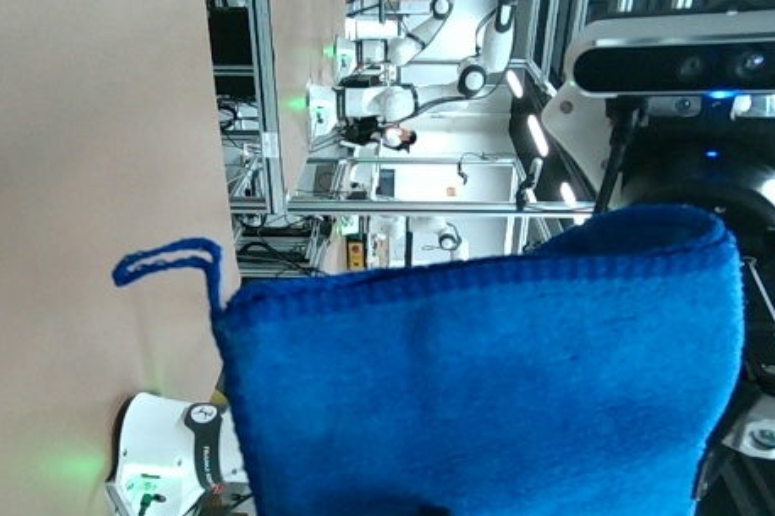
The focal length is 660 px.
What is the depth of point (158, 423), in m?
0.959
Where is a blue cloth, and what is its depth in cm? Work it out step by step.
Position in the image: (538, 395)
Edges: (258, 512), (716, 420)
Apparent span = sqrt((716 - 258)**2 + (512 - 420)**2) = 467 px
Physical span ~ 11.2 cm
Depth = focal length * physical span / apparent span = 660 * 11.2 / 467 = 15.8 cm
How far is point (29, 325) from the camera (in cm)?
69.8
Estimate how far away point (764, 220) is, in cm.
23.3
